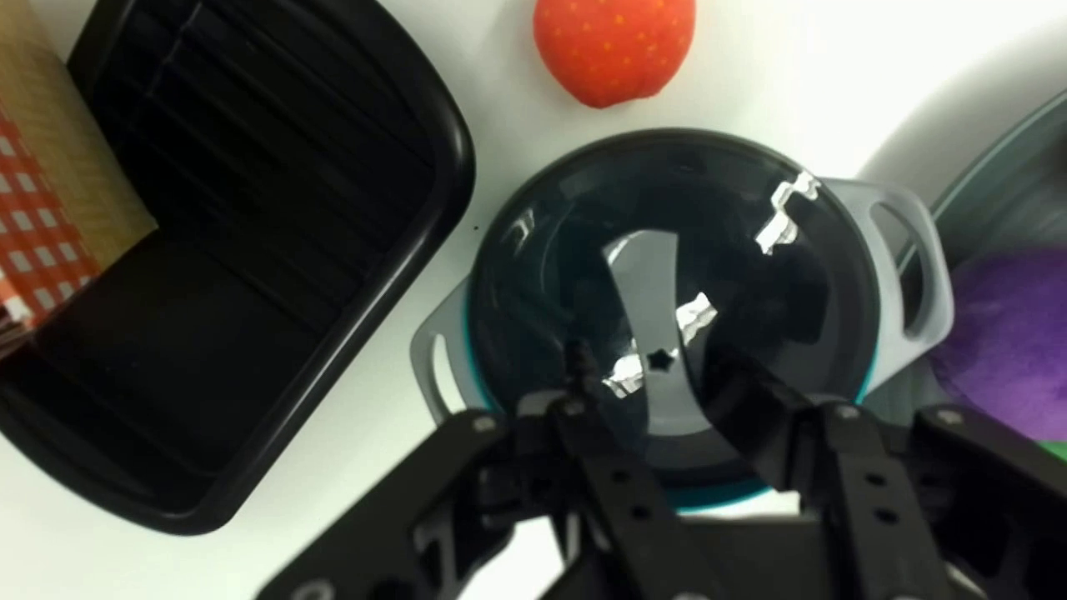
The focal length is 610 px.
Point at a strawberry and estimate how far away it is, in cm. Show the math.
Pixel: (616, 50)
Edge pixels: (539, 54), (687, 54)
Apparent span = 687 - 539 = 148 px
Real span ~ 4.9 cm
Depth = focal length * real span / apparent span = 610 * 4.9 / 148 = 20.2 cm
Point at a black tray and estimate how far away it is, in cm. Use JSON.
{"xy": [192, 333], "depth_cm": 28.6}
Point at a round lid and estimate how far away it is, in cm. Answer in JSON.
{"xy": [567, 234], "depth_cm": 16.4}
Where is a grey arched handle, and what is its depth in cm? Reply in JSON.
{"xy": [658, 291], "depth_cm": 16.1}
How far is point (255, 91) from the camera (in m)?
0.252
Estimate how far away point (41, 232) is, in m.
0.168
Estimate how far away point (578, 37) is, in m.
0.193
